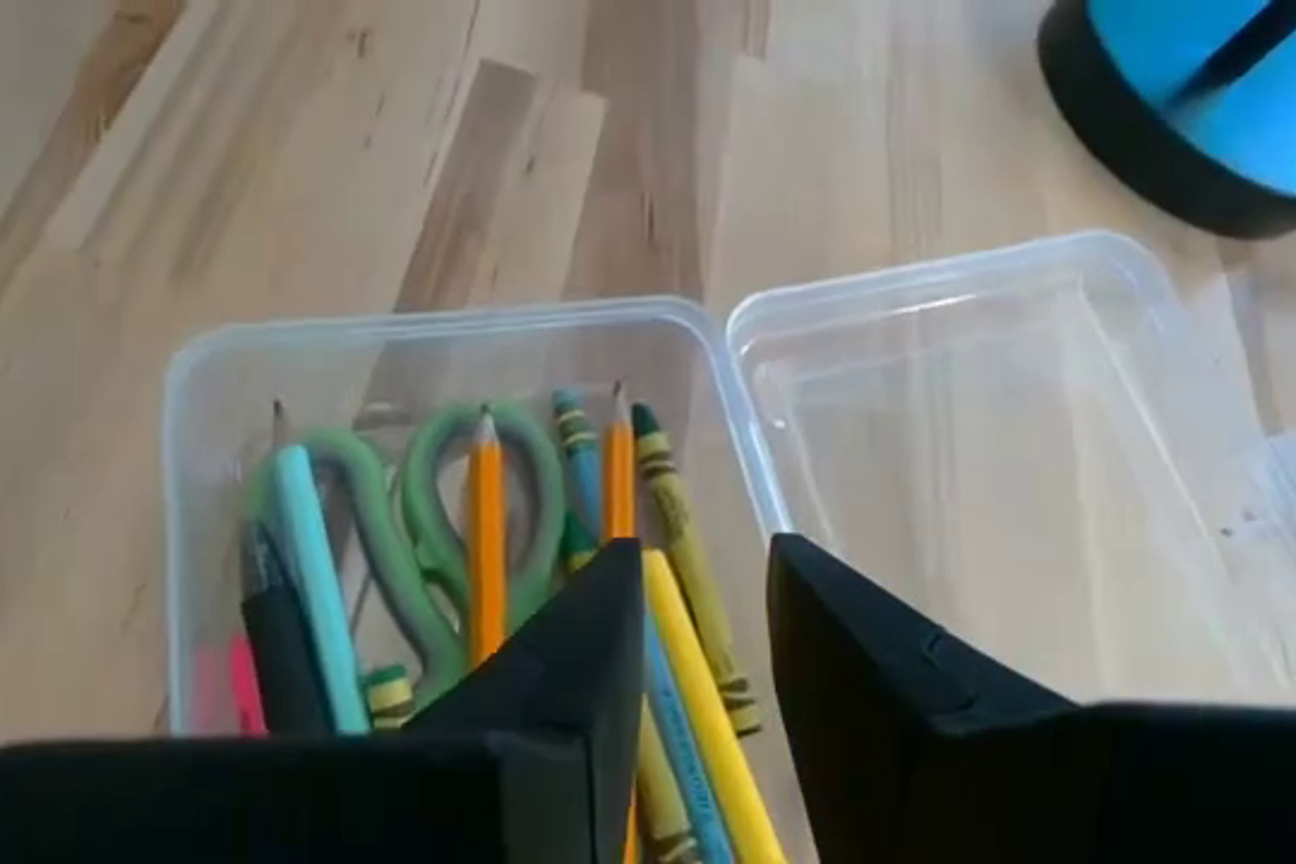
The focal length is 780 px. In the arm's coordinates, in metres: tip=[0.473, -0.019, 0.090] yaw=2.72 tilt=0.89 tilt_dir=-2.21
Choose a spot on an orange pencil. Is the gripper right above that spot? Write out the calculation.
Orange pencil: pixel (486, 471)
Going straight down, the gripper lands at: (577, 684)
Gap right in the picture: about -0.026 m
Gap up in the picture: about 0.044 m
Picture right, in the arm's axes = (cos(yaw), sin(yaw)) = (cos(2.72), sin(2.72)) = (-0.912, 0.409)
Picture up, in the arm's axes = (-sin(yaw), cos(yaw)) = (-0.409, -0.912)
Move = gap right * picture right + gap up * picture up = -0.026 * (-0.912, 0.409) + 0.044 * (-0.409, -0.912) = (0.006, -0.051) m
New position = tip + move = (0.473, -0.019) + (0.006, -0.051) = (0.479, -0.070) m
Distance to move = sqrt(0.006^2 + (-0.051)^2) = 0.051 m
Lined up (within 0.02 m)? 0.051 >= 0.02, so no
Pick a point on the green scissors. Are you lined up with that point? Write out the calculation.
Green scissors: pixel (416, 553)
Going straight down, the gripper lands at: (577, 684)
Gap right in the picture: about -0.040 m
Gap up in the picture: about 0.024 m
Picture right, in the arm's axes = (cos(yaw), sin(yaw)) = (cos(2.72), sin(2.72)) = (-0.912, 0.409)
Picture up, in the arm's axes = (-sin(yaw), cos(yaw)) = (-0.409, -0.912)
Move = gap right * picture right + gap up * picture up = -0.040 * (-0.912, 0.409) + 0.024 * (-0.409, -0.912) = (0.027, -0.038) m
New position = tip + move = (0.473, -0.019) + (0.027, -0.038) = (0.500, -0.057) m
Distance to move = sqrt(0.027^2 + (-0.038)^2) = 0.047 m
Lined up (within 0.02 m)? 0.047 >= 0.02, so no
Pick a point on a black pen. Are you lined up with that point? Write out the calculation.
Black pen: pixel (294, 699)
Going straight down, the gripper lands at: (577, 684)
Gap right in the picture: about -0.059 m
Gap up in the picture: about -0.010 m
Picture right, in the arm's axes = (cos(yaw), sin(yaw)) = (cos(2.72), sin(2.72)) = (-0.912, 0.409)
Picture up, in the arm's axes = (-sin(yaw), cos(yaw)) = (-0.409, -0.912)
Move = gap right * picture right + gap up * picture up = -0.059 * (-0.912, 0.409) + (-0.010) * (-0.409, -0.912) = (0.058, -0.015) m
New position = tip + move = (0.473, -0.019) + (0.058, -0.015) = (0.531, -0.034) m
Distance to move = sqrt(0.058^2 + (-0.015)^2) = 0.060 m
Lined up (within 0.02 m)? 0.060 >= 0.02, so no
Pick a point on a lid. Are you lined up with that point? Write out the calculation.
Lid: pixel (1021, 457)
Going straight down, the gripper lands at: (577, 684)
Gap right in the picture: about 0.144 m
Gap up in the picture: about 0.078 m
Picture right, in the arm's axes = (cos(yaw), sin(yaw)) = (cos(2.72), sin(2.72)) = (-0.912, 0.409)
Picture up, in the arm's axes = (-sin(yaw), cos(yaw)) = (-0.409, -0.912)
Move = gap right * picture right + gap up * picture up = 0.144 * (-0.912, 0.409) + 0.078 * (-0.409, -0.912) = (-0.163, -0.012) m
New position = tip + move = (0.473, -0.019) + (-0.163, -0.012) = (0.310, -0.031) m
Distance to move = sqrt((-0.163)^2 + (-0.012)^2) = 0.163 m
Lined up (within 0.02 m)? 0.163 >= 0.02, so no
